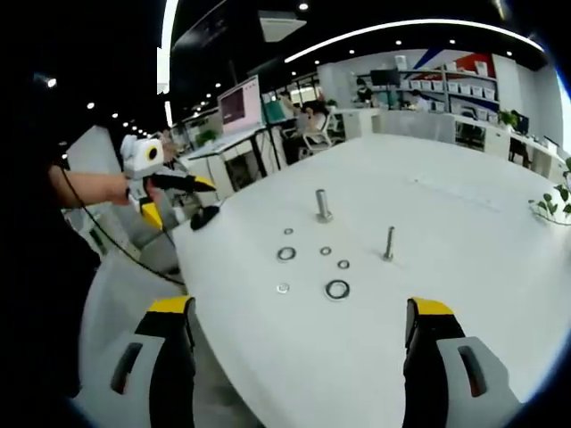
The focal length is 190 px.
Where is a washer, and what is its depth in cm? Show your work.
Pixel: (337, 289)
Edge pixels: (325, 292), (349, 286)
Span in the image = sqrt((349 - 325)^2 + (292 - 286)^2) = 25 px
Real span: about 3.3 cm
Depth = focal length * real span / span in the image = 190 * 3.3 / 25 = 25.1 cm
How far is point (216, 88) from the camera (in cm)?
353.0
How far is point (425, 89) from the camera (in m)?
2.452
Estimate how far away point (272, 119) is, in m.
1.862
